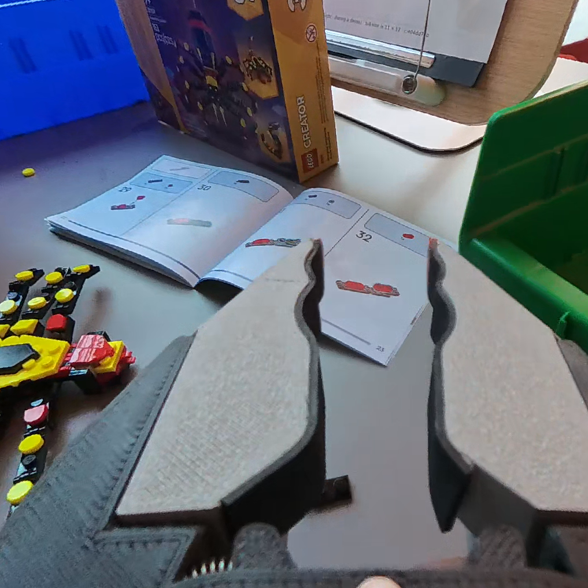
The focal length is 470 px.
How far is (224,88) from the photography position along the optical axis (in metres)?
0.358

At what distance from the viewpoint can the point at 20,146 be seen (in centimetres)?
47.2

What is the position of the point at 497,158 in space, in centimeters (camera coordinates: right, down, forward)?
(9.0, -6.0, 18.9)

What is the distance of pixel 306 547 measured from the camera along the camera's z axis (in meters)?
0.172

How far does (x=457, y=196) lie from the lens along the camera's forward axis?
31.5 centimetres

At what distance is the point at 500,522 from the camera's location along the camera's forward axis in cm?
6.3

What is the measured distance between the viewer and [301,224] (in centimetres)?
28.9

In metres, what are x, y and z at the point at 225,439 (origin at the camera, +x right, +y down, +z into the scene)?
(-0.010, 0.023, 0.076)

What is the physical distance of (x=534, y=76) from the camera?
0.253 m

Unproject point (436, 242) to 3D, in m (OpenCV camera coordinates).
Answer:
(0.043, -0.016, 0.133)

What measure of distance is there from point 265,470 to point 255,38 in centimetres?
29.8

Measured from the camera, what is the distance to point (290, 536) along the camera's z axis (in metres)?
0.176

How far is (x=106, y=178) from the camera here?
40.3 cm
